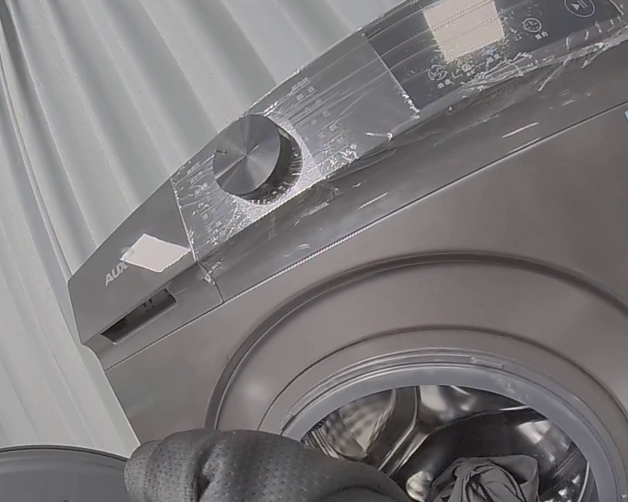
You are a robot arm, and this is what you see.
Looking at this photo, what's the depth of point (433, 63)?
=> Around 0.224 m
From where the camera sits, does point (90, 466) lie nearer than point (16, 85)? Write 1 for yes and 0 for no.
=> 1
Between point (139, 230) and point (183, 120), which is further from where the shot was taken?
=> Point (183, 120)
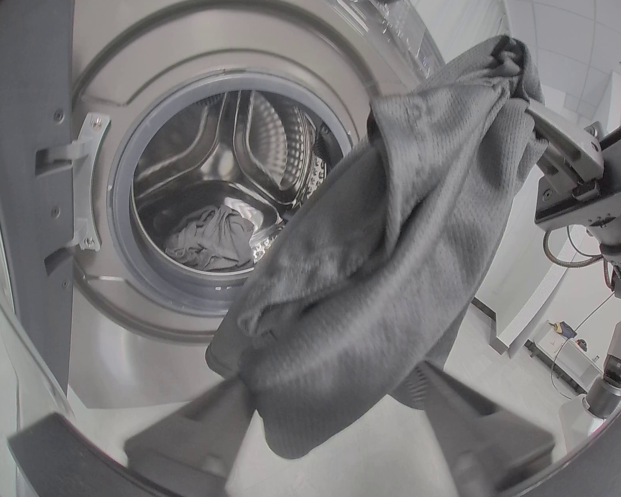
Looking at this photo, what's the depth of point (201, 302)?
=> Around 0.287 m
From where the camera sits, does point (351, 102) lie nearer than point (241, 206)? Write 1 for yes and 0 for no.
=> 1
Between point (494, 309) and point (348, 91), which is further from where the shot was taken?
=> Point (494, 309)
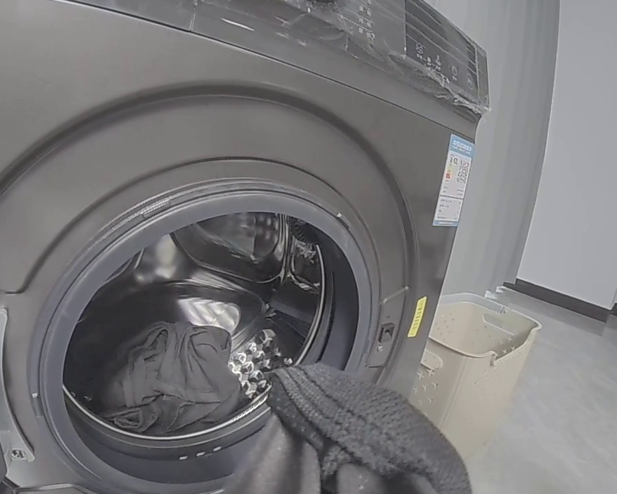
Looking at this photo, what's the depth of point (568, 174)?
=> Around 1.993 m
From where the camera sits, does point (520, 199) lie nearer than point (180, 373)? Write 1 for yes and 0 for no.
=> 0
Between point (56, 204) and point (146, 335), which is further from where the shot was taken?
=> Point (146, 335)
